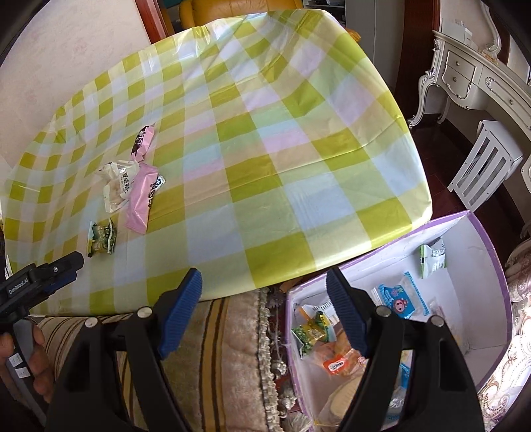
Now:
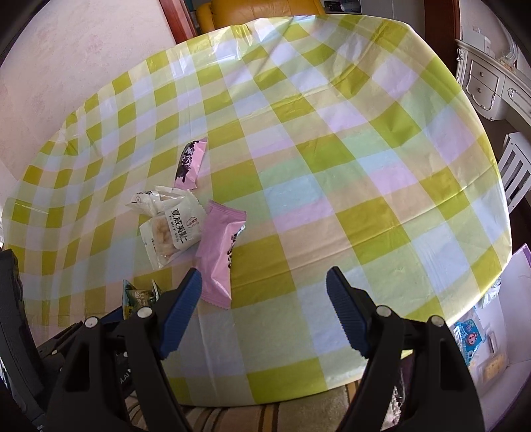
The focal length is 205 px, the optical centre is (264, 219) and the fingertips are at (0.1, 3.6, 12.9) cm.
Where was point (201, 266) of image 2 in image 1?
[130, 204]
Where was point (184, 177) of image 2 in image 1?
[136, 152]
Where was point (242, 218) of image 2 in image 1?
[156, 171]
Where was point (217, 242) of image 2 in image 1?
[140, 187]
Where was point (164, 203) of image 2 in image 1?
[120, 170]
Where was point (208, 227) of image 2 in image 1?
[137, 179]
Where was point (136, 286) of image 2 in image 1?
[99, 224]
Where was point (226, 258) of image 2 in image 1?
[147, 200]
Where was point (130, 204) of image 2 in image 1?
[98, 172]
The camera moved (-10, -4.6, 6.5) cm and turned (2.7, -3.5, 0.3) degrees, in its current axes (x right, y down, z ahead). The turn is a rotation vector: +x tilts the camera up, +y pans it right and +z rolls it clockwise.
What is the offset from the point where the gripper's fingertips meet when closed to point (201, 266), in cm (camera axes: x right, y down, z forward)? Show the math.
In image 1: (130, 204)
Lens distortion: too large to triangulate
Estimated depth ≈ 15.7 cm
Right of the camera ≈ -5.1 cm
Down from the camera ≈ 3.8 cm
From the fingertips = (right, down, depth) − fingertips = (-5.1, 3.8, 15.7) − (0.1, 3.6, 12.9) = (-5.2, 0.2, 2.8) cm
Would the fingertips close on that exact spot? no
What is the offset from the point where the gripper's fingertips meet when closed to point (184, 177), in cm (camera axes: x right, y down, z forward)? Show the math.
In image 1: (136, 152)
Lens distortion: too large to triangulate
Estimated depth ≈ 23.6 cm
Right of the camera ≈ -9.9 cm
Down from the camera ≈ -5.2 cm
From the fingertips = (right, down, depth) − fingertips = (-9.9, -5.2, 23.6) − (0.1, 3.6, 12.9) = (-10.0, -8.8, 10.7) cm
Would the fingertips close on that exact spot? no
